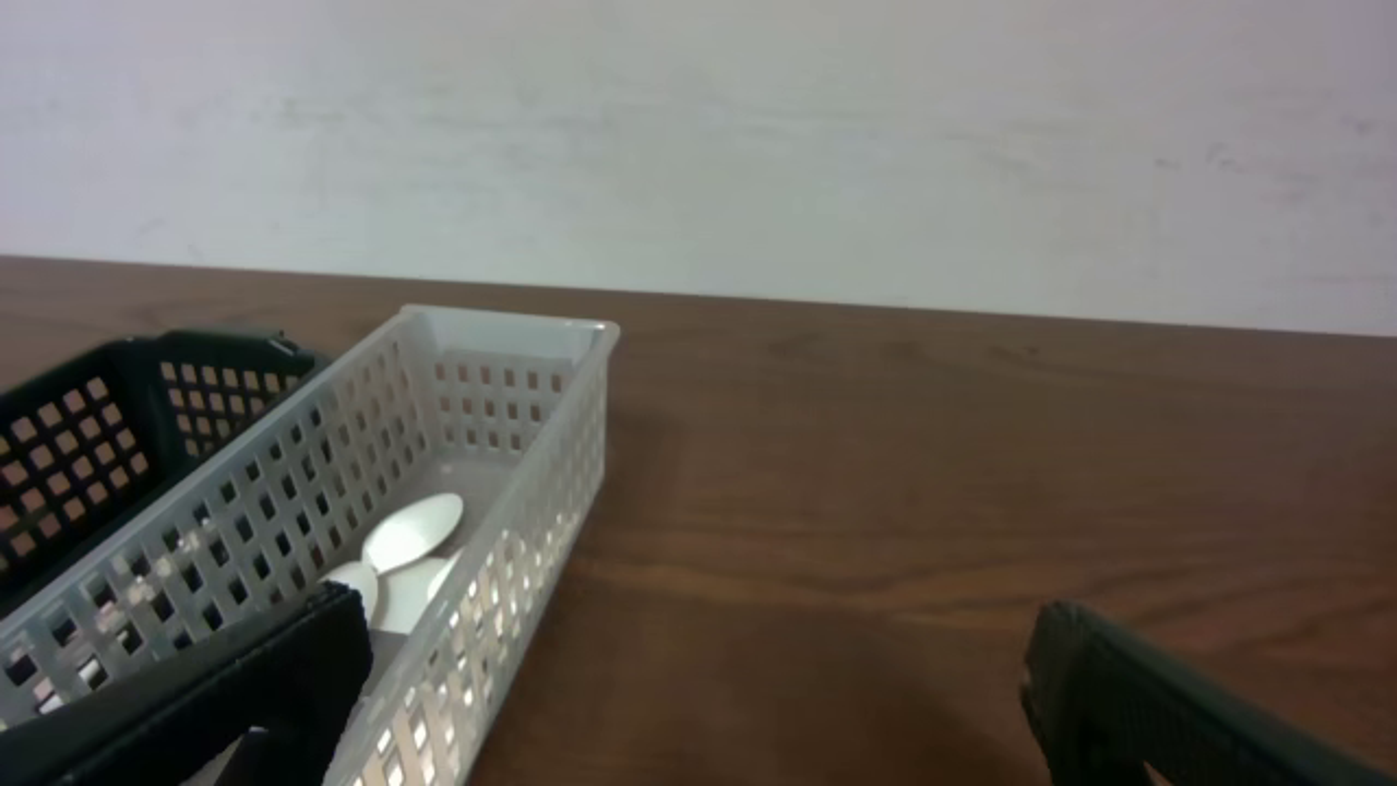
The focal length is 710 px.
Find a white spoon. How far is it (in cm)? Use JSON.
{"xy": [409, 533], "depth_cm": 34.6}
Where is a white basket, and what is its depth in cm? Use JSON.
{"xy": [459, 405], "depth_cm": 39.3}
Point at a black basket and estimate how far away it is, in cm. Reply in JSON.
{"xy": [114, 422], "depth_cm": 34.5}
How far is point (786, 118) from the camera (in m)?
0.535
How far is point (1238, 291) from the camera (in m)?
0.566
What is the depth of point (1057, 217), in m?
0.552
